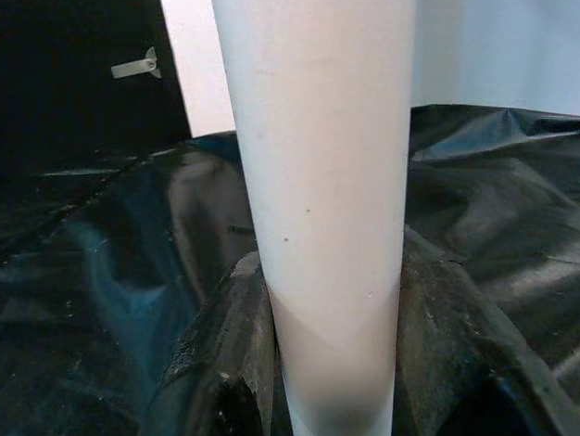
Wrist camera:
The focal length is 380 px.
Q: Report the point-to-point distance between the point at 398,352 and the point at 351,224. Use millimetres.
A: 37 mm
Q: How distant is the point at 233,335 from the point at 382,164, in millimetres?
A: 38 mm
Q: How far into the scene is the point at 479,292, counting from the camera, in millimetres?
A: 68 mm
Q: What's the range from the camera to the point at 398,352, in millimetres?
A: 82 mm
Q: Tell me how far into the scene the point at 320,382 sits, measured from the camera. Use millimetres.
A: 79 mm
